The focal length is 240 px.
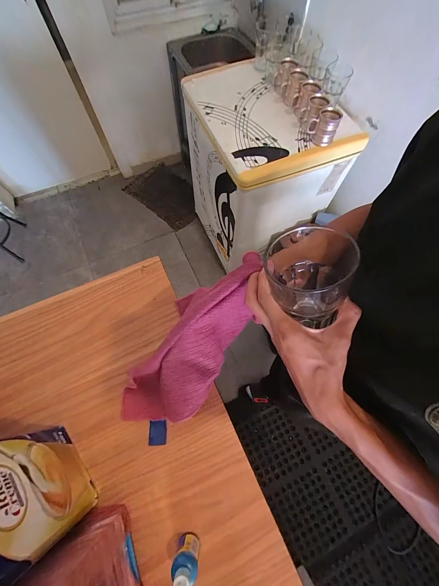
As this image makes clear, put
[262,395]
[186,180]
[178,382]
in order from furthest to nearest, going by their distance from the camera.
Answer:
[186,180]
[262,395]
[178,382]

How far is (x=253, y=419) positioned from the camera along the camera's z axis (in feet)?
4.043

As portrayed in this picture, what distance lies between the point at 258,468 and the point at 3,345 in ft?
3.926

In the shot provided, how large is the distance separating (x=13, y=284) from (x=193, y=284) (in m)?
1.084

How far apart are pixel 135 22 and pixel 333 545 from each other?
103.24 inches

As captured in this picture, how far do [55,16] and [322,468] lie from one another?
8.130ft

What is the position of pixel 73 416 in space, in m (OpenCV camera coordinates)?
(-0.224, 0.190, 0.374)

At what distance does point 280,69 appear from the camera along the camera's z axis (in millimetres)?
894

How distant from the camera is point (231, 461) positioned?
35.5 centimetres

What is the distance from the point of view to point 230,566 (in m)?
0.313

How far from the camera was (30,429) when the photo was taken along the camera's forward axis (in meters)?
0.367

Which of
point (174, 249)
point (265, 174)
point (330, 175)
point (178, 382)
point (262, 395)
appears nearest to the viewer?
point (178, 382)

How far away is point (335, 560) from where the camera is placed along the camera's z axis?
105.8 cm

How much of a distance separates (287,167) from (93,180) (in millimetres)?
1732

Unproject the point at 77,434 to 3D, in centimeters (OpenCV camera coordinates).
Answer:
(-21.3, 21.1, 36.4)

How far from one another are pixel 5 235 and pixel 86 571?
196.3 centimetres

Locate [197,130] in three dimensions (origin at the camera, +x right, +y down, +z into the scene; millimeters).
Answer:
(-94, -698, 1041)

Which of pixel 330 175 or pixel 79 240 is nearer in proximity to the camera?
pixel 330 175

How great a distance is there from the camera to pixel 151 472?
349 mm

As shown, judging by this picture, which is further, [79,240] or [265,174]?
[79,240]

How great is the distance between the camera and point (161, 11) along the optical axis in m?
1.230

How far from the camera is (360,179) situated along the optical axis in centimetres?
104.7

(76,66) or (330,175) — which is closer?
(330,175)
